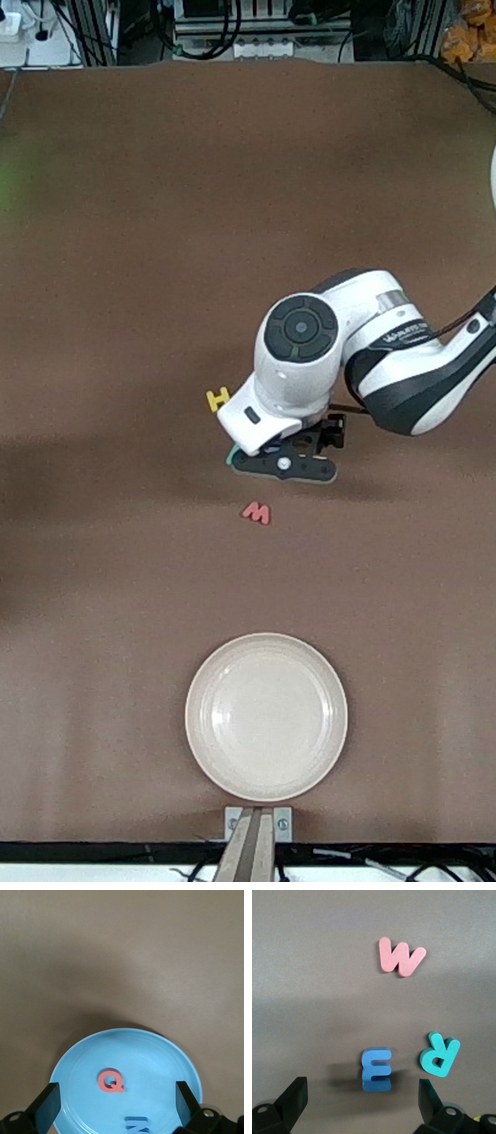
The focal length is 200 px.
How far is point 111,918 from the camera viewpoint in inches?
9.28

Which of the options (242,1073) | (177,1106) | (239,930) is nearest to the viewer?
(177,1106)

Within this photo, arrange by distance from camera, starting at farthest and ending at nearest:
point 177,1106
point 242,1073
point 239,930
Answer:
point 242,1073 > point 239,930 > point 177,1106

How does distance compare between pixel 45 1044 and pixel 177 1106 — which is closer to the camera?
pixel 177 1106

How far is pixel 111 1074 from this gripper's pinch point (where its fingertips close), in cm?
9.8

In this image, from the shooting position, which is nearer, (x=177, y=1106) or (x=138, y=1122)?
(x=177, y=1106)

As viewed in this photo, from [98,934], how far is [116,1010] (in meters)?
0.095

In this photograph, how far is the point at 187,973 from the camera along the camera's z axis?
24.3 centimetres

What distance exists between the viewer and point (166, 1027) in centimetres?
25.5

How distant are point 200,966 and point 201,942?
0.096 ft

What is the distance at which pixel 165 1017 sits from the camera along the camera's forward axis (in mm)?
253

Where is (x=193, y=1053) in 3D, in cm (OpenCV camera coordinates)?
(9.6, 5.6, 25.9)

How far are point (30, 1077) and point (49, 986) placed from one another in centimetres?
12.9

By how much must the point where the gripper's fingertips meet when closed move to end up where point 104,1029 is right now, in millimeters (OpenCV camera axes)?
(-20, -38, 95)

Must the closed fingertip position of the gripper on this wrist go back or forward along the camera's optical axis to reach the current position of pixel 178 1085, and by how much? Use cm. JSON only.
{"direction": "back", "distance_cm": 2.5}

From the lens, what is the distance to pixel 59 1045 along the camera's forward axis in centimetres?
26.4

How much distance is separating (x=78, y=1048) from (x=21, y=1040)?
0.273 ft

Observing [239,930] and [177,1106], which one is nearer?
[177,1106]

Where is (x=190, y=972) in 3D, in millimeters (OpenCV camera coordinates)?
(85, -49, 242)

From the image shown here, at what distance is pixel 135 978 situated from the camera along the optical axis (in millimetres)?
246

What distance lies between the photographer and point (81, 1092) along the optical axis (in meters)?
0.269

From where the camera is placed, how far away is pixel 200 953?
23.8cm

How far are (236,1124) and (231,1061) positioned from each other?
7.30 inches

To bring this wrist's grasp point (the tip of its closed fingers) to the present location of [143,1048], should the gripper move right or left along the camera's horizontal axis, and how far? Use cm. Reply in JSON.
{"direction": "right", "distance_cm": 3.0}

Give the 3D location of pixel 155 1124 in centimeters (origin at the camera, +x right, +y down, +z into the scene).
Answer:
(4.8, 15.8, 27.3)

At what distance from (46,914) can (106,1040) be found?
16.8 centimetres

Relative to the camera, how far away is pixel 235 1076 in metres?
0.262
